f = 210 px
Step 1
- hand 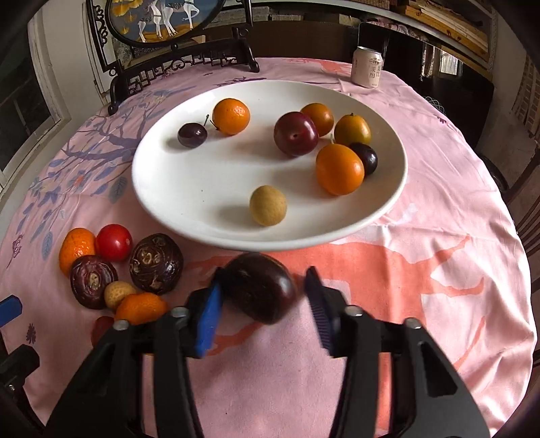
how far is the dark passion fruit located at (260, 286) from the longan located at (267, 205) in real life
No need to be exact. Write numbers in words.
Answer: fifty-four millimetres
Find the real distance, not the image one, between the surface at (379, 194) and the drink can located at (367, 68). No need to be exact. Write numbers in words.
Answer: three hundred fifty-nine millimetres
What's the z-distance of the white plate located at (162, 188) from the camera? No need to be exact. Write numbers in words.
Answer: one hundred fifty-four millimetres
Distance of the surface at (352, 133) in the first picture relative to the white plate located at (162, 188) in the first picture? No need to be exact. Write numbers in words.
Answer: one hundred seventy-one millimetres
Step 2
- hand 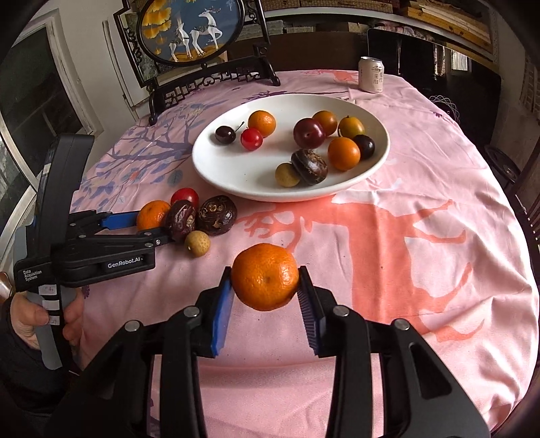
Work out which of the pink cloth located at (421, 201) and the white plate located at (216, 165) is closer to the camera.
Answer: the pink cloth
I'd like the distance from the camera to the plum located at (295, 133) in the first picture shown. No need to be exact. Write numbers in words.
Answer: one hundred fifty-nine millimetres
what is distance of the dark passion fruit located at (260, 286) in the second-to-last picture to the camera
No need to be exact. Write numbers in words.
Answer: ninety-two millimetres
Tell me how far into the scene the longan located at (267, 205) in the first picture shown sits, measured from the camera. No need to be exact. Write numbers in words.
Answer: one hundred twenty-nine millimetres
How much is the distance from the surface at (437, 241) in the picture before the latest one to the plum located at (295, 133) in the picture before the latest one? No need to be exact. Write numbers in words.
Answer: one hundred forty-nine millimetres
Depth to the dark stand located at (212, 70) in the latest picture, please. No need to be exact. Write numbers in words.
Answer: four hundred seventy-three millimetres
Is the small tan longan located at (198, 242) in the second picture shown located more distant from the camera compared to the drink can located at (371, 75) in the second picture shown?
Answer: no
